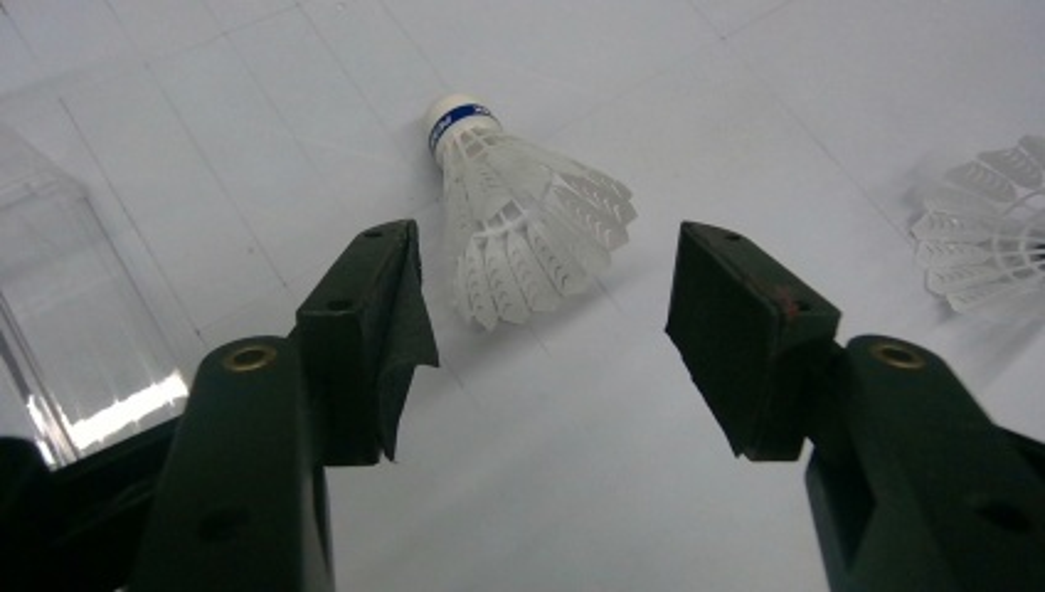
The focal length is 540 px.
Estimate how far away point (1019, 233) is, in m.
0.211
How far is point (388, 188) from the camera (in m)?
0.192
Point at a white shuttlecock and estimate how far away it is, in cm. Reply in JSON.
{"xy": [977, 230], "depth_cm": 21.3}
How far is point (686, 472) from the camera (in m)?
0.175
